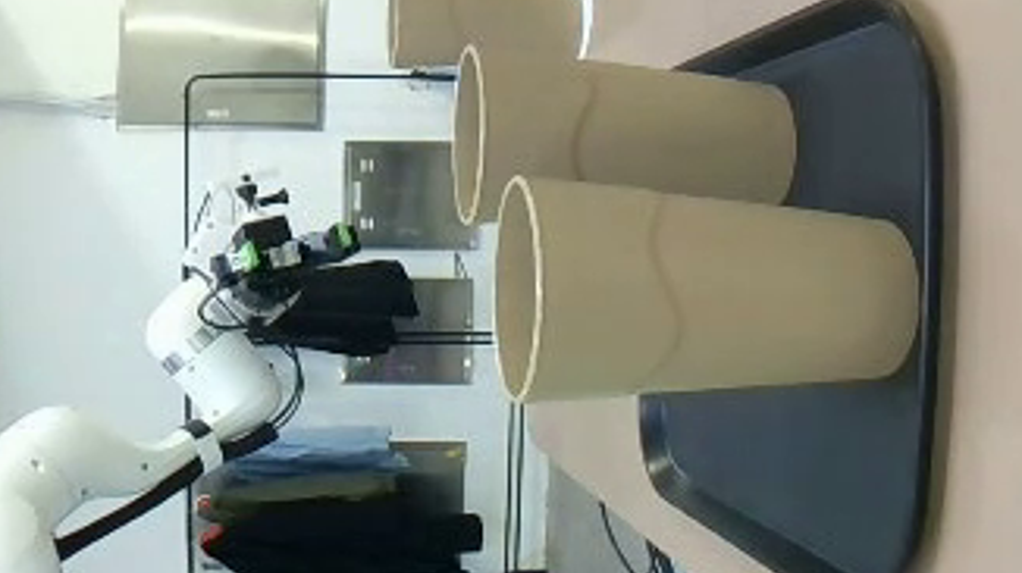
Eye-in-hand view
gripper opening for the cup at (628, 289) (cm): 7.1
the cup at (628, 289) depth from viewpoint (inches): 15.3
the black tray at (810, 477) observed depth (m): 0.509
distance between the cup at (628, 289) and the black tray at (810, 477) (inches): 7.1
